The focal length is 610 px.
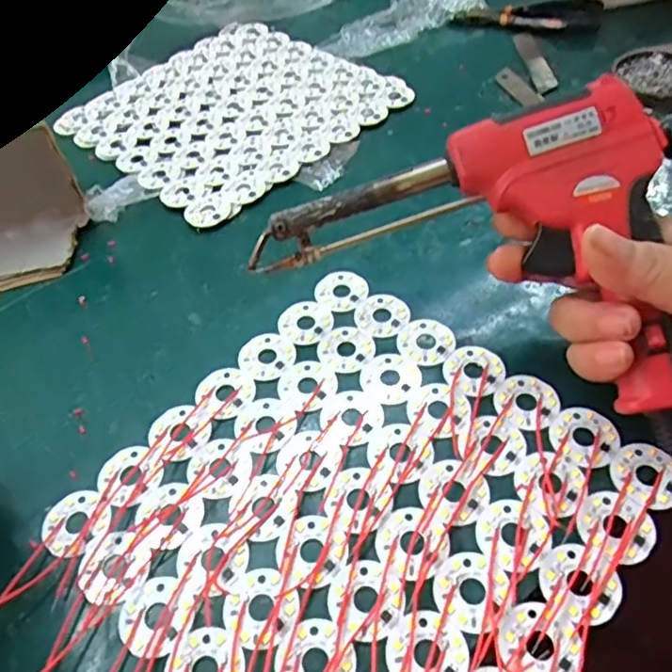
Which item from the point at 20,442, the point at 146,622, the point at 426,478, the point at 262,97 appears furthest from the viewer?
the point at 262,97

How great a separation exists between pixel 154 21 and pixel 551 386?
0.518 m

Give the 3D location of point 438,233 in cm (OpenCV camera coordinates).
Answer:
(6.5, -6.5, 38.9)

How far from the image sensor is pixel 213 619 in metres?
0.250

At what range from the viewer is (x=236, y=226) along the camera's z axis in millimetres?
411

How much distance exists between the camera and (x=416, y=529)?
0.875 ft

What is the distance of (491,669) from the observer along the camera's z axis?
9.08 inches

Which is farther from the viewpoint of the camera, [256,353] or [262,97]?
[262,97]

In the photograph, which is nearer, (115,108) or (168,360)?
(168,360)

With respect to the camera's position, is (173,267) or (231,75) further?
(231,75)

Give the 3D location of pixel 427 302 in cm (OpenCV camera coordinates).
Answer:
(5.3, -1.9, 35.2)

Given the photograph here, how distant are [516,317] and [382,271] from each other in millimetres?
84

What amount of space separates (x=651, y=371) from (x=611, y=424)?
0.122 feet

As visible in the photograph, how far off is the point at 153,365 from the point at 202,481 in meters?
0.079

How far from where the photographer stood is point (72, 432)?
0.316 metres

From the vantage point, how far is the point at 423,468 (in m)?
0.286

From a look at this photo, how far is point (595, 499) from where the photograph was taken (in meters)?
0.270

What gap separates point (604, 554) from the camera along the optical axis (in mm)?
255

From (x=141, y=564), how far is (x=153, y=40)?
50.6 centimetres

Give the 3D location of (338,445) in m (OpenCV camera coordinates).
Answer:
(0.001, 0.053, 0.297)

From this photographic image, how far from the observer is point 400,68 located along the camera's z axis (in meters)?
0.525

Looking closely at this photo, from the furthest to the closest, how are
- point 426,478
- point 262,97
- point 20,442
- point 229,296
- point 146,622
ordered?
point 262,97, point 229,296, point 20,442, point 426,478, point 146,622

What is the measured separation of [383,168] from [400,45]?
18.4 centimetres
